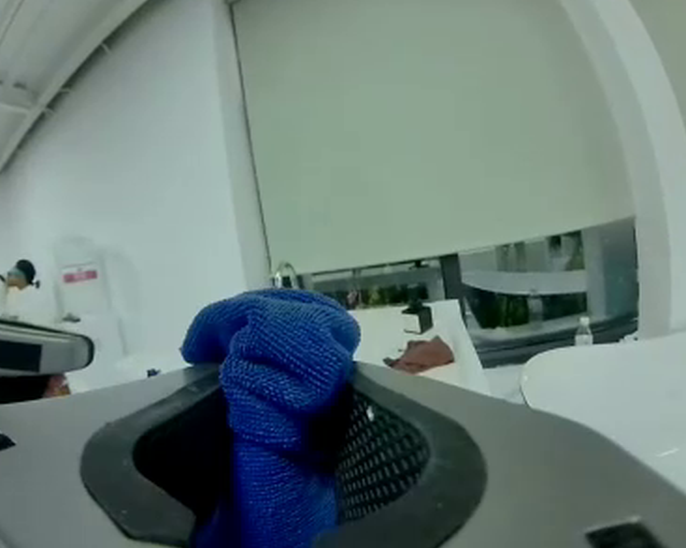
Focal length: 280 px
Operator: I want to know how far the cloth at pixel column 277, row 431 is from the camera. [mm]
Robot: 84 mm, roughly.
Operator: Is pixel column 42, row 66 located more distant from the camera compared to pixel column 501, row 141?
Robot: Yes.
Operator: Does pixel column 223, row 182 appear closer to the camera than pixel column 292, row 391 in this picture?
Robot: No.
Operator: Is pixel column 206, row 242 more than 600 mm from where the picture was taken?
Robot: Yes.
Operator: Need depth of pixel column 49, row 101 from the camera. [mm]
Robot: 1418 mm, roughly.
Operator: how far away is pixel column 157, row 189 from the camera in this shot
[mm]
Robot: 1202 mm from the camera.
